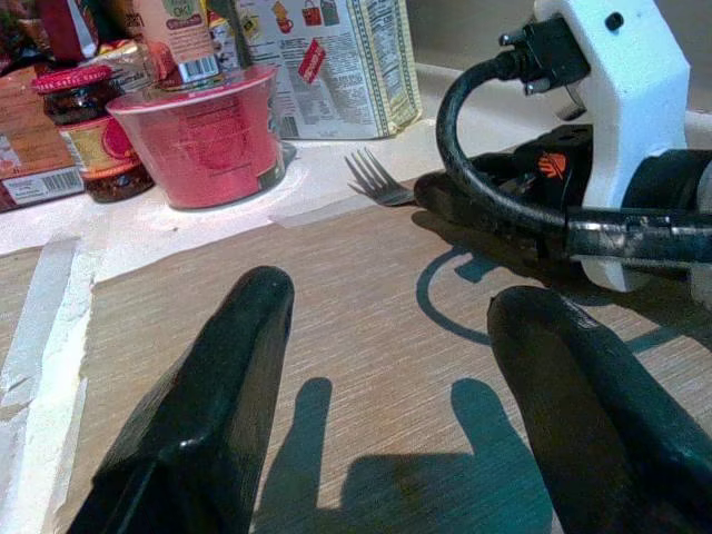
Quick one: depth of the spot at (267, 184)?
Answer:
36.2 centimetres
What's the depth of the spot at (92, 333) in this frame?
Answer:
23.2 centimetres
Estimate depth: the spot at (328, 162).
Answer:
40.0 centimetres
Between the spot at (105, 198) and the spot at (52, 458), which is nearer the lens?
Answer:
The spot at (52, 458)
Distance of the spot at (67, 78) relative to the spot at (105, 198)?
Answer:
10.1 centimetres
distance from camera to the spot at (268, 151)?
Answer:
35.5 centimetres
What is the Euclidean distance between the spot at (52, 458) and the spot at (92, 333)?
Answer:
7.9 centimetres
